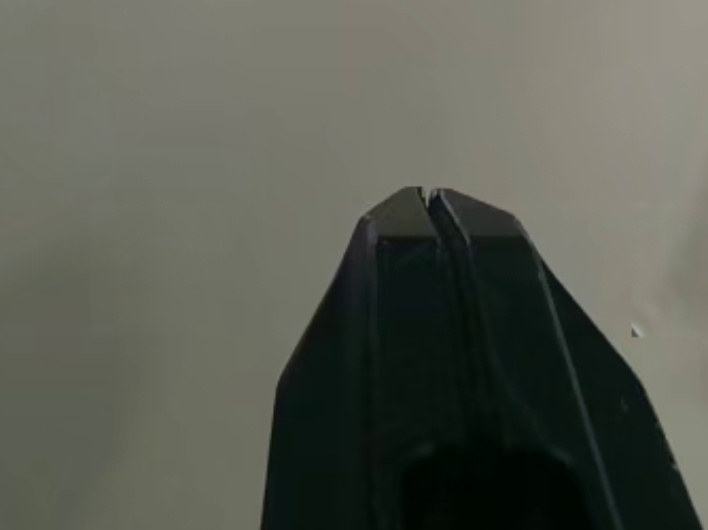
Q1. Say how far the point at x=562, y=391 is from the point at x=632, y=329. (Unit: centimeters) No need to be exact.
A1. 10 centimeters

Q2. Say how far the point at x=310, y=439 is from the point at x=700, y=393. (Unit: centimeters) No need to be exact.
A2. 11 centimeters

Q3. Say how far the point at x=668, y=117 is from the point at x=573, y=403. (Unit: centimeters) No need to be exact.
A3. 16 centimeters

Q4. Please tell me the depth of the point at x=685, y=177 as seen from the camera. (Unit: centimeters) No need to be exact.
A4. 19 centimeters

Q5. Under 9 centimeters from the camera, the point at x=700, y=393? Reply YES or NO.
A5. NO

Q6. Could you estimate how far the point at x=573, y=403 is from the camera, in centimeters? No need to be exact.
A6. 7 centimeters

